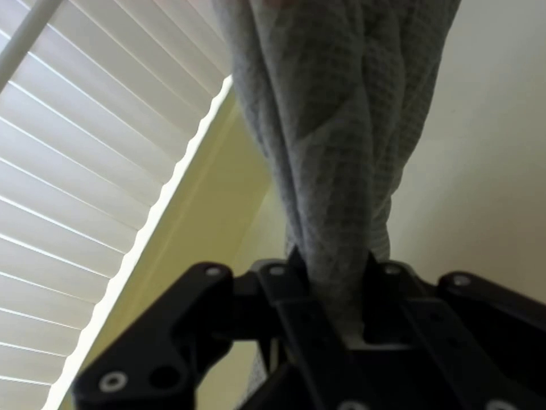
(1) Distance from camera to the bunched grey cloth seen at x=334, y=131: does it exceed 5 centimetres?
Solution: Yep.
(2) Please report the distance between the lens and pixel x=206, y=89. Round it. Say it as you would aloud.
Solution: Thirty-four centimetres.
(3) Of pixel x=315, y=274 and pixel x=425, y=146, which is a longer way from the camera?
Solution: Pixel x=425, y=146.
